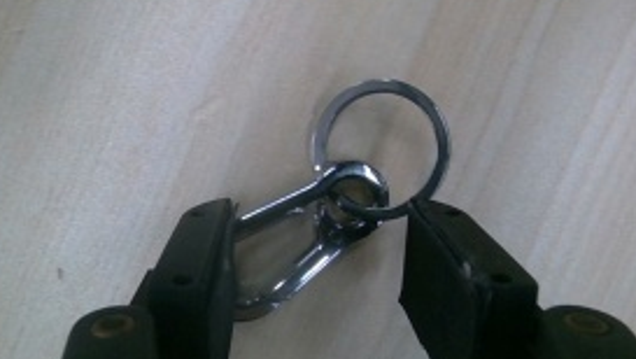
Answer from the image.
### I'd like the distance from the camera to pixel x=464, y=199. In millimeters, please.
125

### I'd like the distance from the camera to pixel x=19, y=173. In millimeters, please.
107

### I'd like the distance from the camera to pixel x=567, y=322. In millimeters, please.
70

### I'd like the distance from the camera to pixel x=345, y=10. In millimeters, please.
120

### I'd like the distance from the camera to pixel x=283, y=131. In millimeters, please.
117

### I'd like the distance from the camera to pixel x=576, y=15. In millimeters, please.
130

